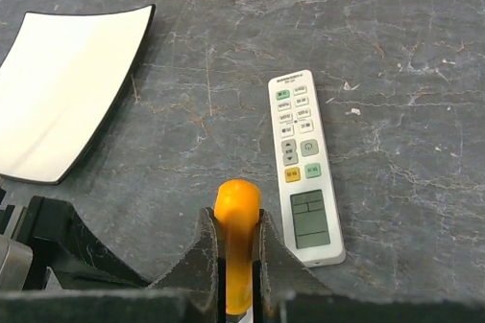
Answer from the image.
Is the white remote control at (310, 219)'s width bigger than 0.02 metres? Yep
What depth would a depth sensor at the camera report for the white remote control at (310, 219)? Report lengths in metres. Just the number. 0.239
